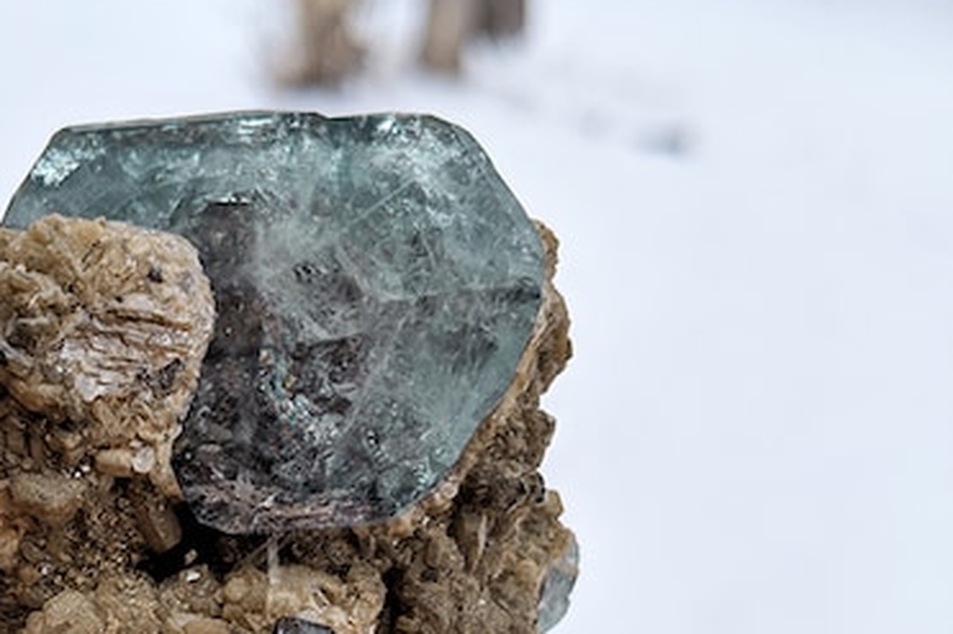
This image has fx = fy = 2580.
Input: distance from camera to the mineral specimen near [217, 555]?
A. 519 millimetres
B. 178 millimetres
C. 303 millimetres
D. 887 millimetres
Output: B
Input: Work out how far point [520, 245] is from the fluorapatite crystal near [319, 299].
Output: 14 millimetres
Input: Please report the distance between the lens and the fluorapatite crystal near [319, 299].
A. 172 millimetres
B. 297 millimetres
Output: A
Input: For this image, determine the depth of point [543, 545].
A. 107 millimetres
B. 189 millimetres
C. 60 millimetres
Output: B
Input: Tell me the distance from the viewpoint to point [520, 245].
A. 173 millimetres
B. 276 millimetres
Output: A
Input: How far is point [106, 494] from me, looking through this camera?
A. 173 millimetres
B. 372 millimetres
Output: A
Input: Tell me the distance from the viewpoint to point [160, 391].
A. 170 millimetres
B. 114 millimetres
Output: A
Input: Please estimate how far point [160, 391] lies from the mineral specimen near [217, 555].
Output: 13 millimetres
